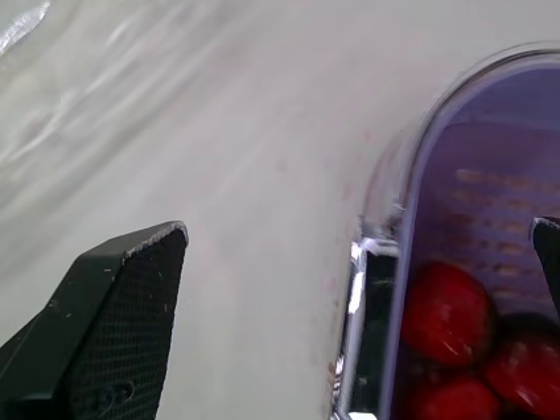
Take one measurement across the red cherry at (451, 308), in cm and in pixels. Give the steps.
Real span ≈ 2.8 cm
Edge pixels: (435, 359), (464, 273)
Apparent span = √((464 − 435)² + (359 − 273)²) = 91 px
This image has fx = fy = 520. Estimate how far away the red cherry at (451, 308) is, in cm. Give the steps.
Depth = focal length × real span ÷ apparent span = 520 × 2.8 ÷ 91 = 16.0 cm
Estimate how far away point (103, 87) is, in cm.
18.5
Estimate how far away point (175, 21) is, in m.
0.19
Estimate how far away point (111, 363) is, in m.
0.07
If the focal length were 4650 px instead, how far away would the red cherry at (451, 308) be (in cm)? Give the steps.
Depth = focal length × real span ÷ apparent span = 4650 × 2.8 ÷ 91 = 143.1 cm
